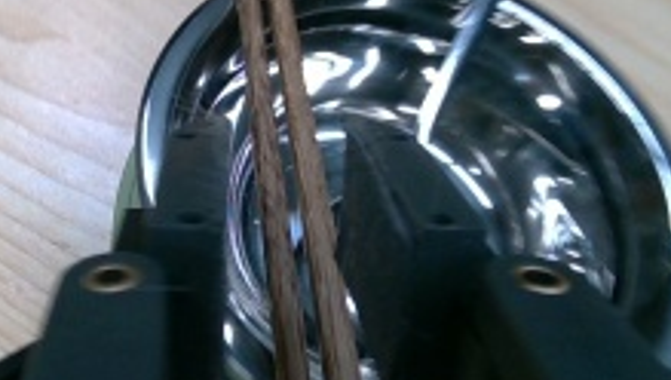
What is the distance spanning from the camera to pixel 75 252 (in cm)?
17.9

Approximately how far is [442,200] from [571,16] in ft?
0.750

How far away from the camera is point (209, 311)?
77 mm

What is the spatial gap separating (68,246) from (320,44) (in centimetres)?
9.3

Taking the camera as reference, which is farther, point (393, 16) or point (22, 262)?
point (393, 16)

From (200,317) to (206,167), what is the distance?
2.2 cm

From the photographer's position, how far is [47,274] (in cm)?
17.4

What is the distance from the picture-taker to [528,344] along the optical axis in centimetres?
6.6

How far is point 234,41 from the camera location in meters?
0.173

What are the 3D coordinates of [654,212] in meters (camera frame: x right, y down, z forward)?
(0.078, 0.005, 0.181)

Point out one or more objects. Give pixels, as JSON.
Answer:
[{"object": "chopsticks", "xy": [295, 93]}]

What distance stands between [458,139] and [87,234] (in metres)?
0.114

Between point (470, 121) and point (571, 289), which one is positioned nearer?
point (571, 289)

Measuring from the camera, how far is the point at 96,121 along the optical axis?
200mm

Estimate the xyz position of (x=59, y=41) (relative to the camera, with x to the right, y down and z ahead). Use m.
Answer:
(-0.092, -0.050, 0.210)

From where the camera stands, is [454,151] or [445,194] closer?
[445,194]

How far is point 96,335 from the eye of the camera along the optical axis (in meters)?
0.060

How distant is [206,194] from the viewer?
0.083 m
